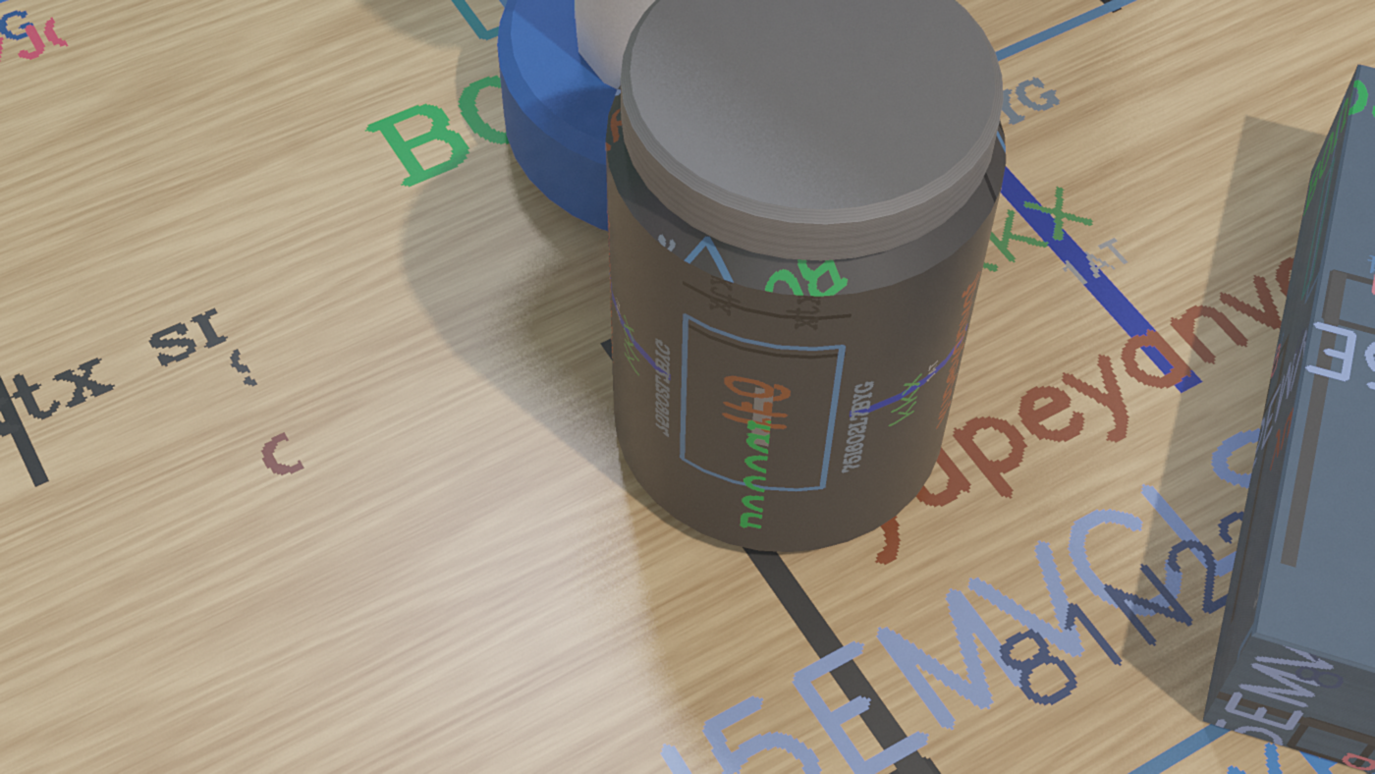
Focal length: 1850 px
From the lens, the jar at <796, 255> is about 361 millimetres away.
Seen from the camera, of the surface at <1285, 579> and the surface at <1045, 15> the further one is the surface at <1045, 15>.
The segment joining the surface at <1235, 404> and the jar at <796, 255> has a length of 175 millimetres.
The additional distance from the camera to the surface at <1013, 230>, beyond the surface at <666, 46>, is 139 millimetres.
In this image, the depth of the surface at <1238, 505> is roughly 465 millimetres.
